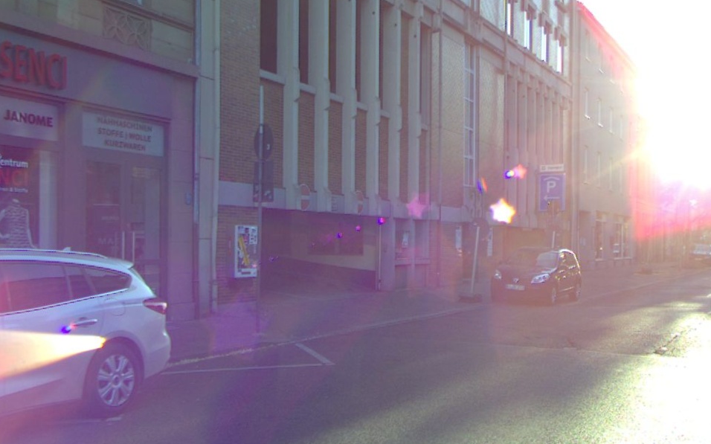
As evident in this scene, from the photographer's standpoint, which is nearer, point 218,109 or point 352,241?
point 218,109

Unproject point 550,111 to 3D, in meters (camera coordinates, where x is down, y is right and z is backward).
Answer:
(-4.91, 8.93, -35.17)

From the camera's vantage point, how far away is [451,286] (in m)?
23.2

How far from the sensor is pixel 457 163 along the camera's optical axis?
25.1m

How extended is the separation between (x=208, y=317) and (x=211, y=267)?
1016 mm

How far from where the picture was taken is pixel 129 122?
12.5 meters

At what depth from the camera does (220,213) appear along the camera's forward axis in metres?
14.5

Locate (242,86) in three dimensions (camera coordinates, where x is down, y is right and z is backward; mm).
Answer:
(-2693, -2346, -15166)

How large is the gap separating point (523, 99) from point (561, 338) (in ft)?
70.4

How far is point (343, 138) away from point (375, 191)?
72.1 inches

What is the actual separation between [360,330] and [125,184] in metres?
5.49

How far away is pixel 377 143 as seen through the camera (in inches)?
787

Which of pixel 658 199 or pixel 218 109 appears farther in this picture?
pixel 658 199

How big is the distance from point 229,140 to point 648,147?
49.4 meters

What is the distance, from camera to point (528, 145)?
31.7 meters

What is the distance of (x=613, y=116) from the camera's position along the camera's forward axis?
47132 millimetres

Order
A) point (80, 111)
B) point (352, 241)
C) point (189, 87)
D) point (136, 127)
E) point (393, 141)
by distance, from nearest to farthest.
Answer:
point (80, 111) < point (136, 127) < point (189, 87) < point (393, 141) < point (352, 241)

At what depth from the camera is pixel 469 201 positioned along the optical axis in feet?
84.5

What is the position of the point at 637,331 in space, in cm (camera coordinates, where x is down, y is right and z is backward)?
(176, 470, -1281)

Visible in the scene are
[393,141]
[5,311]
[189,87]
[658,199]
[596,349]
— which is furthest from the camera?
[658,199]

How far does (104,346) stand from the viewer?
20.5 ft

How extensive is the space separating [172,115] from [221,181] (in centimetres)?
180

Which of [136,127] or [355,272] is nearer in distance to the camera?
[136,127]
